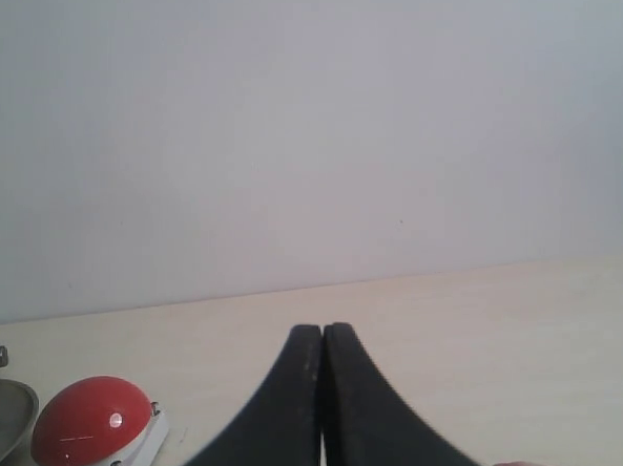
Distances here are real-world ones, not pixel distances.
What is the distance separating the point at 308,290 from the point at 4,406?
36.9cm

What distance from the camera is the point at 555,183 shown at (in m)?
0.68

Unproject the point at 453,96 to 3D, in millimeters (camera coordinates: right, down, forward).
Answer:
(177, -171, 641)

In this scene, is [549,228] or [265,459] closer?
[265,459]

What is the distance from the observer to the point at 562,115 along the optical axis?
649 mm

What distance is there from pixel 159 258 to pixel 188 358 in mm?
188

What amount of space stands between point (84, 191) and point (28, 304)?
0.656 ft

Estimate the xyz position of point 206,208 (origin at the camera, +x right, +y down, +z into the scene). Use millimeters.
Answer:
(-143, -34, 706)

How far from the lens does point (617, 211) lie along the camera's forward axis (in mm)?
692

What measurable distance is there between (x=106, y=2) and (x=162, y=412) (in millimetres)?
468

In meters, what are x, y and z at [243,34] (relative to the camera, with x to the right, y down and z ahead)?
(-0.083, -0.241, 0.624)

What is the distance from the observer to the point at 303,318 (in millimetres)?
646

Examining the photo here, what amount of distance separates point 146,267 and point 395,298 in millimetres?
350

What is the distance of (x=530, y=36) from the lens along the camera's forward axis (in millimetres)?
614

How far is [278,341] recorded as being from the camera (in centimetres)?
60.0

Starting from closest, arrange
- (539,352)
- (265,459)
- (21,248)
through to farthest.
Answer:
(265,459) → (539,352) → (21,248)

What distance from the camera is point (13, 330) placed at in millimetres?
739

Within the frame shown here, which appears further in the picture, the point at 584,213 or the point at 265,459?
the point at 584,213

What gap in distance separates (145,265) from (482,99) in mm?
504

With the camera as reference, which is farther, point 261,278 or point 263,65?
point 261,278

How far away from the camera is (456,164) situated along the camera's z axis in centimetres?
67.4

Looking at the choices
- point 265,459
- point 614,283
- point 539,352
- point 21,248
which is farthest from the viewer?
point 21,248

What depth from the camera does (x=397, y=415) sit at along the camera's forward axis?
0.262 feet
